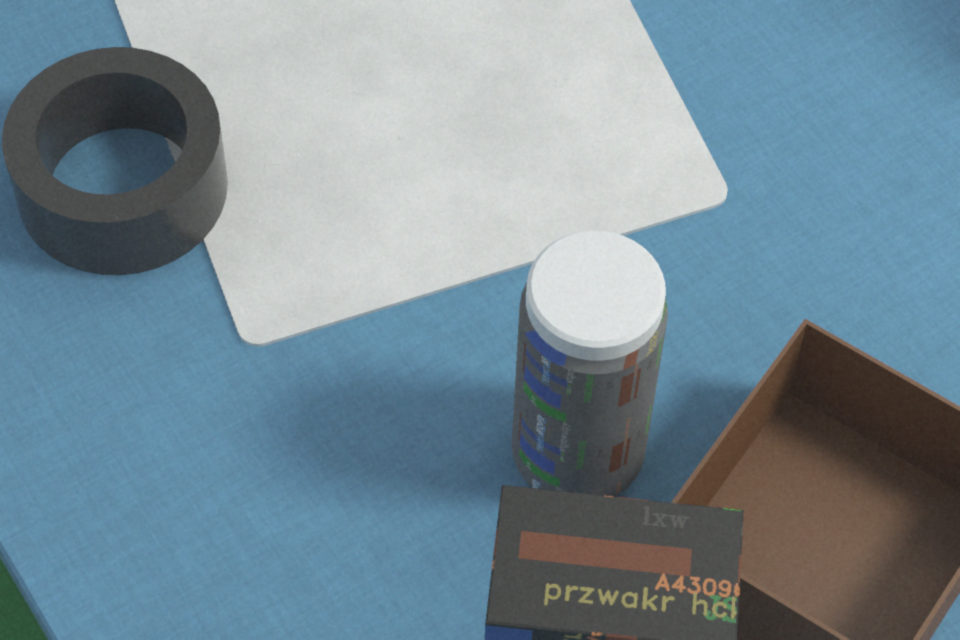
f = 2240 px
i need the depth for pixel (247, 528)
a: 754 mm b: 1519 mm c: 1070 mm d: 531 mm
c: 1070 mm
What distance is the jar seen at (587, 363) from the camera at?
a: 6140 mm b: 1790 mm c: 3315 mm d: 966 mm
d: 966 mm
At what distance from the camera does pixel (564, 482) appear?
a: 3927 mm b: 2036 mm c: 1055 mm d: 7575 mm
c: 1055 mm
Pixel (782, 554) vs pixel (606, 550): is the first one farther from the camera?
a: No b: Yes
b: Yes
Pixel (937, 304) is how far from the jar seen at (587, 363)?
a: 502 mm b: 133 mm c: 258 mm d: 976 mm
c: 258 mm
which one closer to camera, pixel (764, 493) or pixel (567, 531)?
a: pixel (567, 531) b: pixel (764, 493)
a: pixel (567, 531)
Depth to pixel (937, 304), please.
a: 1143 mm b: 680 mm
a: 1143 mm
